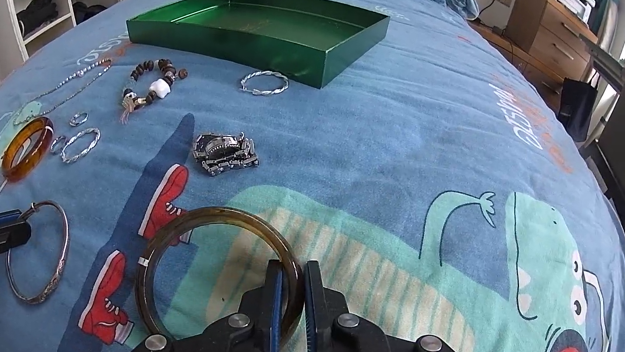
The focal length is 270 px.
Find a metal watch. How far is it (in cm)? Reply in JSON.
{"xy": [225, 153], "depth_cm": 14.8}
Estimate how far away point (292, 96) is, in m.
0.198
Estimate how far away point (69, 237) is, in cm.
12.0
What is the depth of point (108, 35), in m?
0.333
